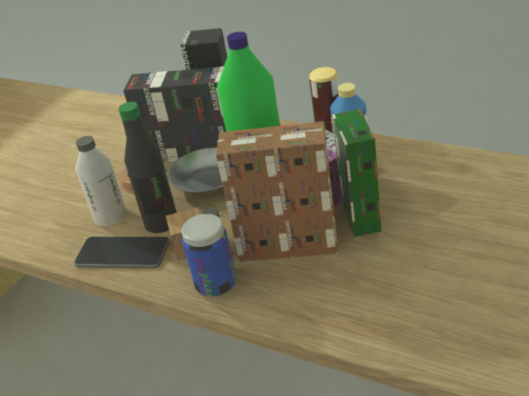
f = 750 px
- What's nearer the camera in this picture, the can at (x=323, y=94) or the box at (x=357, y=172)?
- the box
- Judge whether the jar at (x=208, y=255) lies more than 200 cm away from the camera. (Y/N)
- N
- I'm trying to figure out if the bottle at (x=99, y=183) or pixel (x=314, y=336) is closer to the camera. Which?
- pixel (x=314, y=336)
